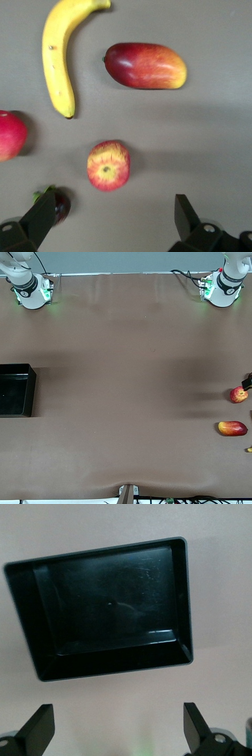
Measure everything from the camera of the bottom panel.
- end effector approach distance the box at (185, 603) (metres): 0.271
- in-plane offset from the gripper axis to the box at (185, 603) (metres): 0.114 to the right / 0.074 up
